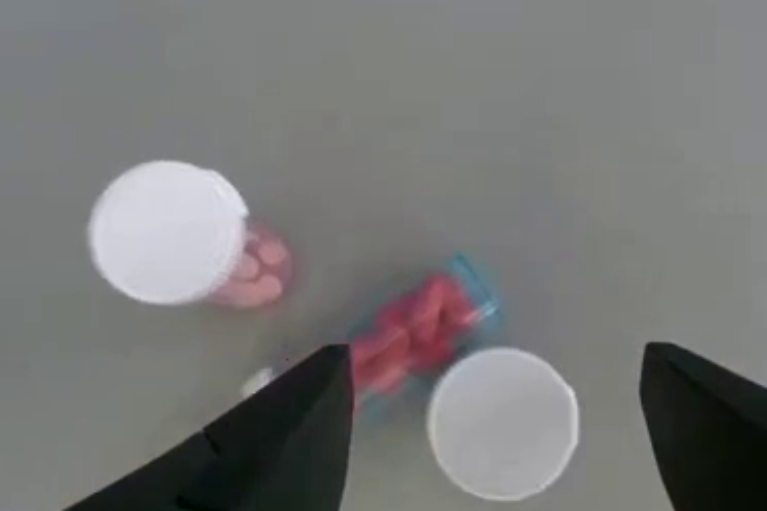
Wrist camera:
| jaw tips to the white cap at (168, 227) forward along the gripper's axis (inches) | 0.7 |
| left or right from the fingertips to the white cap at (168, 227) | left |
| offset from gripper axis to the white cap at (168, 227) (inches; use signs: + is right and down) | -2.4, -0.8 |
